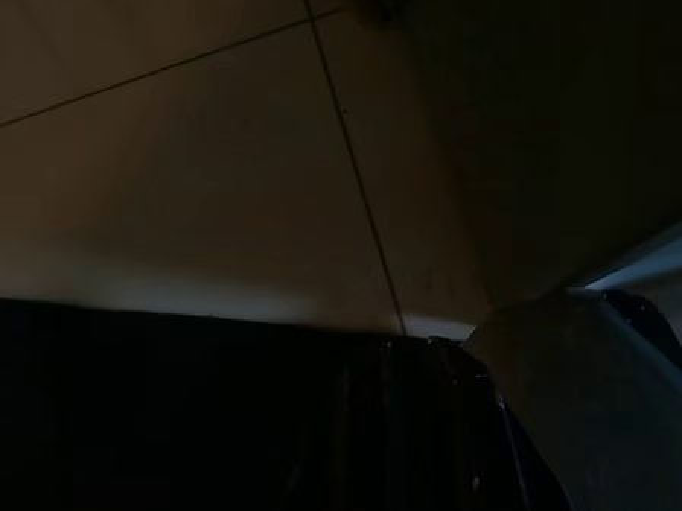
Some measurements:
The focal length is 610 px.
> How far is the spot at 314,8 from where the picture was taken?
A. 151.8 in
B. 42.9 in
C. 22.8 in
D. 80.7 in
C
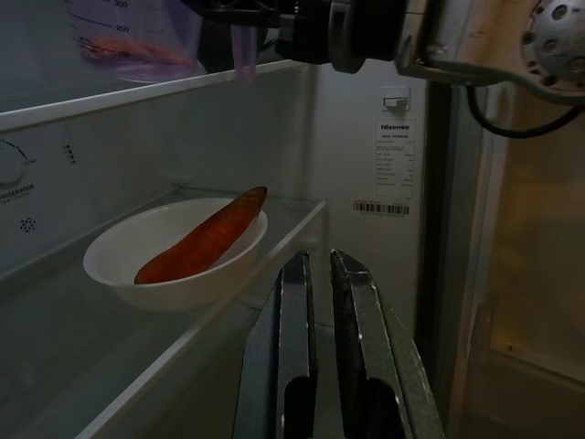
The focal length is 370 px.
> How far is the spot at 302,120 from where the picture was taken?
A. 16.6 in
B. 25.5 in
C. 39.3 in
A
